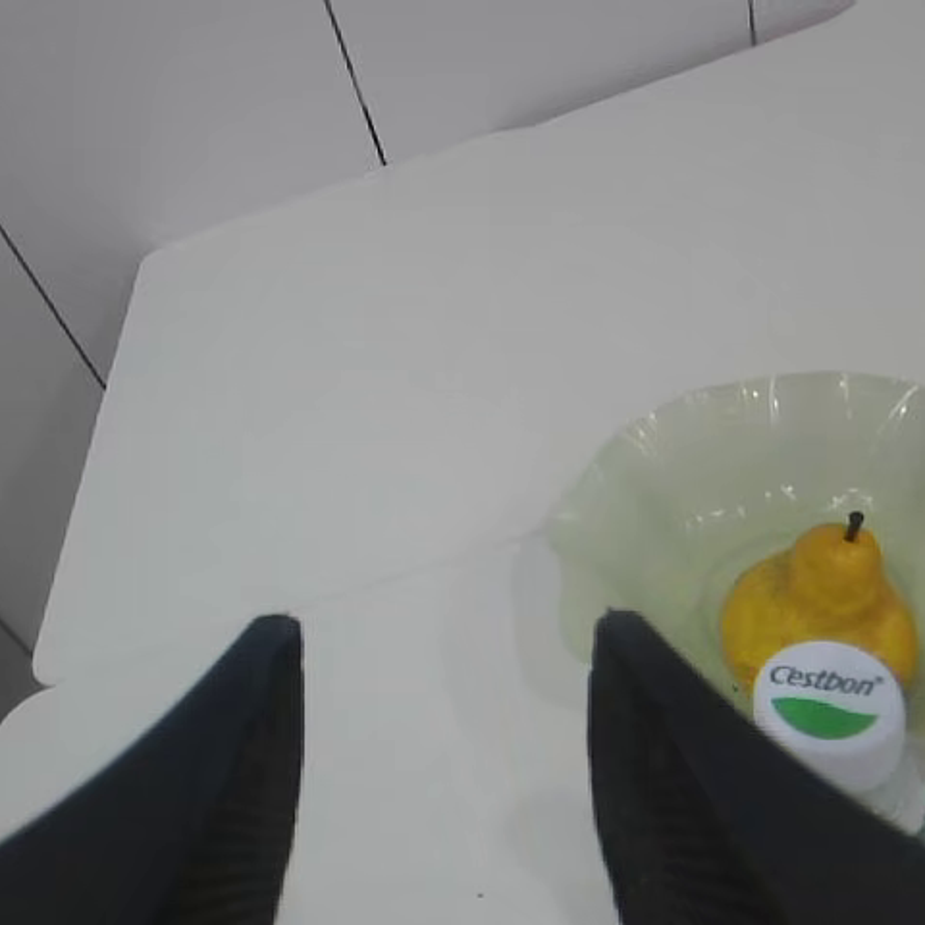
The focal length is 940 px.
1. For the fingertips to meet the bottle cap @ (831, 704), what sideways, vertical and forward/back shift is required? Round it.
right 9 cm / down 6 cm / forward 8 cm
